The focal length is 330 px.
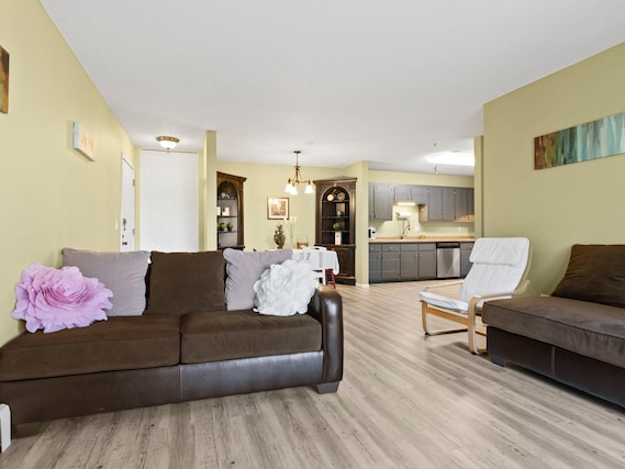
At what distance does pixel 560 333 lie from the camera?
228 cm

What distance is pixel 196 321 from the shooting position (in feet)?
7.14

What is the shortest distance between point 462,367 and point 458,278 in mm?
5608

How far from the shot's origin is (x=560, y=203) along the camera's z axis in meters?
3.21

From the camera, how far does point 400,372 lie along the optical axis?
2649 millimetres

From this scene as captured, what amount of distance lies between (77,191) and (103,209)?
0.98 m

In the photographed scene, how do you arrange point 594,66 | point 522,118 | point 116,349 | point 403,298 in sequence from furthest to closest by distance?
1. point 403,298
2. point 522,118
3. point 594,66
4. point 116,349

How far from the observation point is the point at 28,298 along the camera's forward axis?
187 centimetres

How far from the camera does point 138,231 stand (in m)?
5.80

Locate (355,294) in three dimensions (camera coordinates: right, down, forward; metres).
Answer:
(0.76, 1.08, 6.00)

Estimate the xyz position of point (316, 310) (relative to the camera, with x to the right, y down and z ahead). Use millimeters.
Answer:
(28, 533, 2354)

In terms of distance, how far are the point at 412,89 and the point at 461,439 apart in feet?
10.1

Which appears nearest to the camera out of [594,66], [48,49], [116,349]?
[116,349]

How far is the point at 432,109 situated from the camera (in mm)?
4020

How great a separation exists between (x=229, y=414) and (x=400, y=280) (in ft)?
19.9

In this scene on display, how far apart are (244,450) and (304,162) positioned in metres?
5.98

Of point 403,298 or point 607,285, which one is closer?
point 607,285

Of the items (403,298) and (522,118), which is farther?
(403,298)

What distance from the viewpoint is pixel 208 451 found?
1.63 meters

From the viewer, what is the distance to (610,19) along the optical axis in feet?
7.93

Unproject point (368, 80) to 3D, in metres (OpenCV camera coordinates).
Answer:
(0.54, -1.48, 3.25)

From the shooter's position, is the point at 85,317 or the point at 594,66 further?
the point at 594,66

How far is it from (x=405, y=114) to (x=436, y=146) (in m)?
1.82
